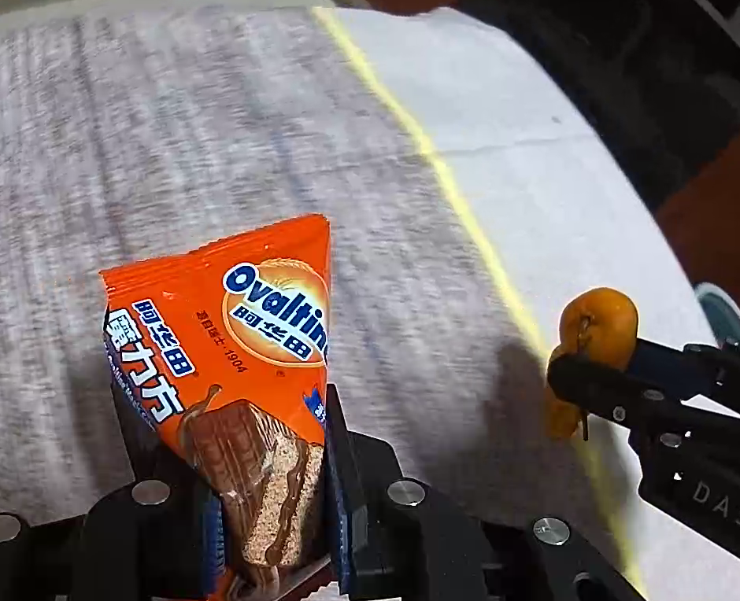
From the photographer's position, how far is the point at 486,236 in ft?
0.834

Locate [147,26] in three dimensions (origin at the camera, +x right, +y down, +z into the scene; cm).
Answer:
(-12.8, -16.8, 23.7)

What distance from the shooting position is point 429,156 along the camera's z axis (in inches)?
10.49

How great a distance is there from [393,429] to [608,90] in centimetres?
79.3

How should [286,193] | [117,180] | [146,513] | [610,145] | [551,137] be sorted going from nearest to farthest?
1. [146,513]
2. [117,180]
3. [286,193]
4. [551,137]
5. [610,145]

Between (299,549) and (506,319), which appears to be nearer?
(299,549)

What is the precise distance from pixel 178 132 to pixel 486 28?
32.6 cm

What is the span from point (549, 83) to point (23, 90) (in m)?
0.404

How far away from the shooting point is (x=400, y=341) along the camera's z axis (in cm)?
20.4

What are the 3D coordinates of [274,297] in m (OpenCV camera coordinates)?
(-0.022, -0.001, 0.108)

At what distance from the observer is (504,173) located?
0.288 m

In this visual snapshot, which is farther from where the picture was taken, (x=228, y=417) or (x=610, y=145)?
(x=610, y=145)

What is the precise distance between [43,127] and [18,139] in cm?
1.4

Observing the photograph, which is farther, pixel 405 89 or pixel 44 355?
pixel 405 89

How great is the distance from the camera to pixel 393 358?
0.200m

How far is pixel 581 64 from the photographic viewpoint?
0.743m

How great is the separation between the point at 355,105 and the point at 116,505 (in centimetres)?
25.1

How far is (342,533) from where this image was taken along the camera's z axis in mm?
70

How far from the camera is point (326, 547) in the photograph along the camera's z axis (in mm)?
81

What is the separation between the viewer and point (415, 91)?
294 millimetres

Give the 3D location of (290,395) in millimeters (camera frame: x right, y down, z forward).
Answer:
(-15, 18, 92)

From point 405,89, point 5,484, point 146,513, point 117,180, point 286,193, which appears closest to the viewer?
point 146,513
